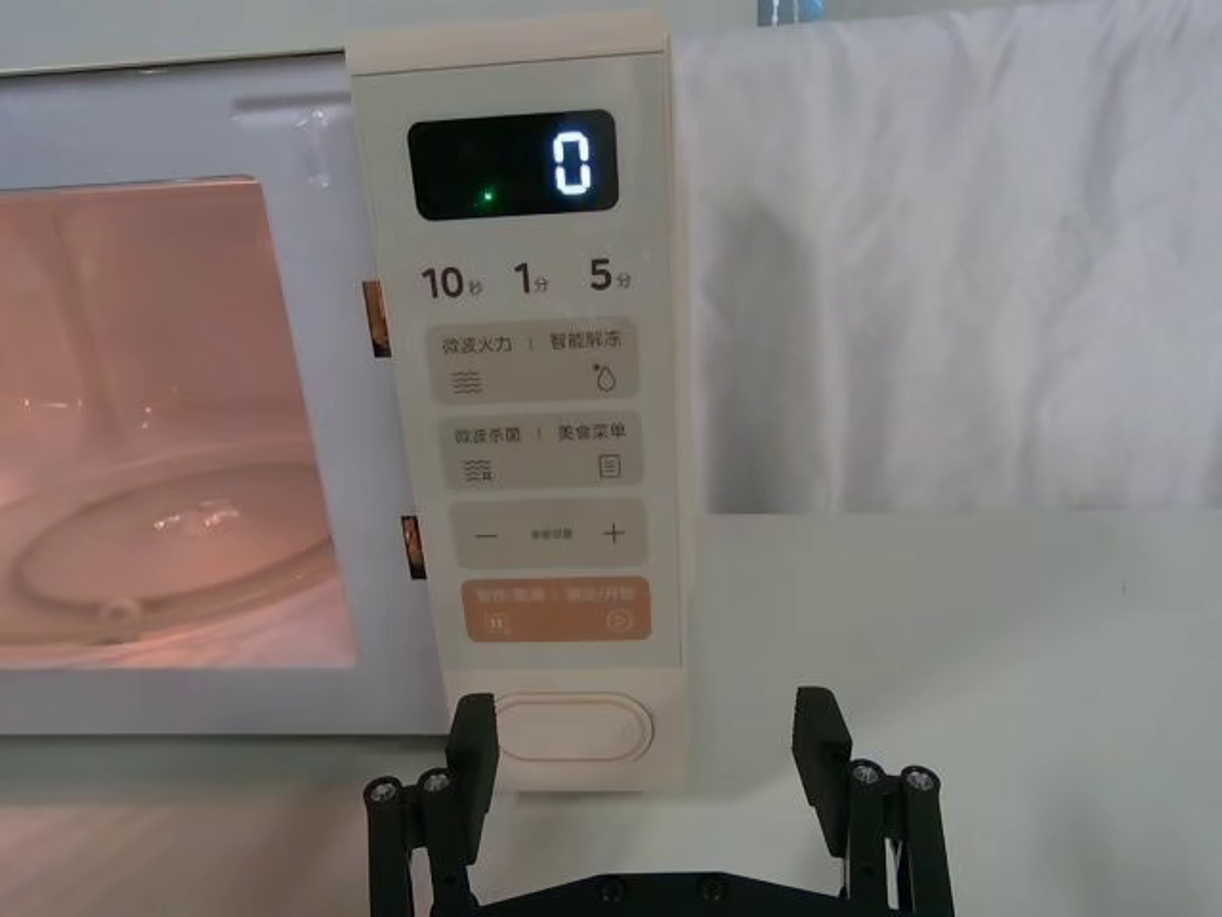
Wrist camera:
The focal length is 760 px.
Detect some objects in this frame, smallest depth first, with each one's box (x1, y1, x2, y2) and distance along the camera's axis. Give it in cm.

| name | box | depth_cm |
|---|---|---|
| white microwave oven | [0, 13, 689, 787] | 21.6 |
| white cloth curtain | [676, 0, 1222, 512] | 51.1 |

